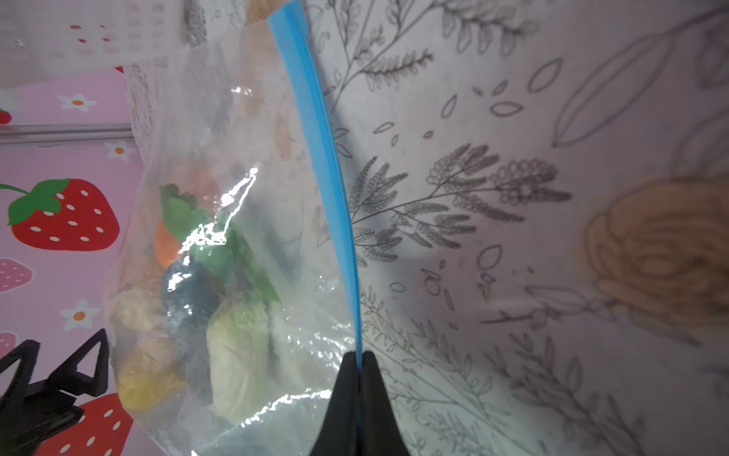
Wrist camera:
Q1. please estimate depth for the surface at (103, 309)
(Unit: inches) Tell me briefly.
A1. In this image, the depth of the surface at (103, 309) is roughly 24.3 inches.

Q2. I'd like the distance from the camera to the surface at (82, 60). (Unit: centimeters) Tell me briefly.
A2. The distance between the lens and the surface at (82, 60) is 16.7 centimeters.

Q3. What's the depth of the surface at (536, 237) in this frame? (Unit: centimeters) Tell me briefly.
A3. The camera sees the surface at (536, 237) at a depth of 6.2 centimeters.

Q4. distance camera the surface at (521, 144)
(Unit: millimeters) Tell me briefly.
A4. The distance from the camera to the surface at (521, 144) is 60 millimeters.

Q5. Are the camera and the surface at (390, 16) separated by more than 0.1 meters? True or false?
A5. false

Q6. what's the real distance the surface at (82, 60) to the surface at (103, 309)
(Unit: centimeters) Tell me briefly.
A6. The real-world distance between the surface at (82, 60) and the surface at (103, 309) is approximately 69.6 centimeters.

